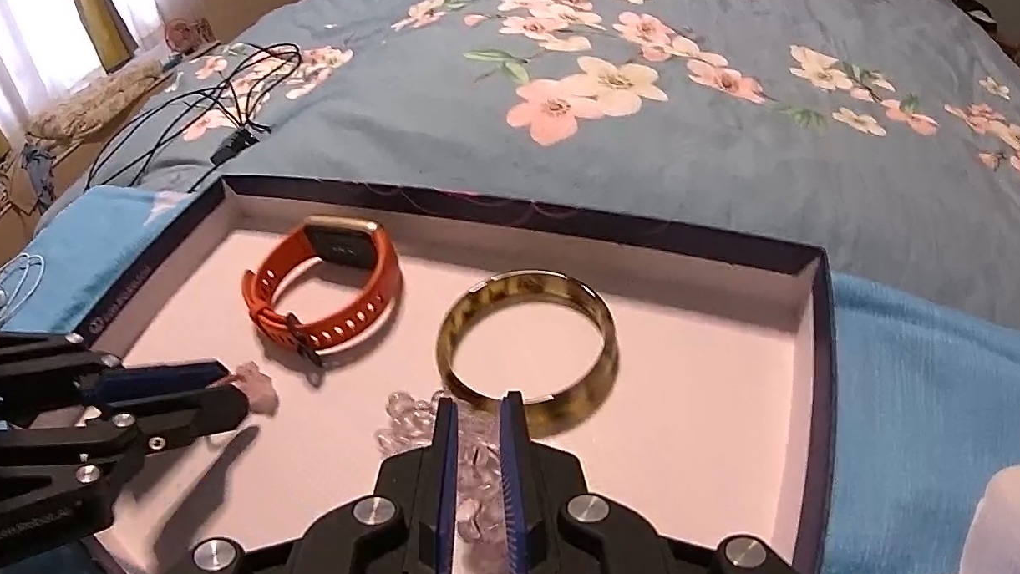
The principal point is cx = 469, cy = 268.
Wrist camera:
- Report the vector from the camera to the orange watch as three numbers in centimetres, with axes x right, y down, z forward.
= (-5.3, -1.9, 21.2)
